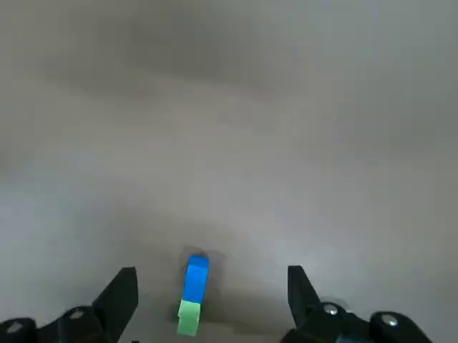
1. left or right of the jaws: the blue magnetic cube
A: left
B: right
A
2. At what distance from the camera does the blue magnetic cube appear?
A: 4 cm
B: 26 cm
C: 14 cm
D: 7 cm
B
